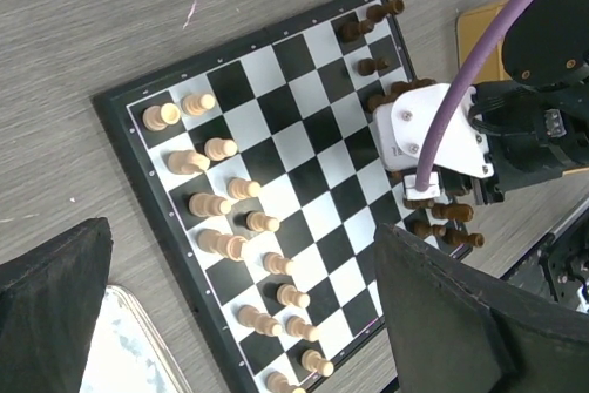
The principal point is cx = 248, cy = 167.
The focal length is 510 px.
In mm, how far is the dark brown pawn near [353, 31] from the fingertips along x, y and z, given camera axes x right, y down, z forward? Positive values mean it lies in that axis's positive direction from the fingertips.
(92, -133, 277)
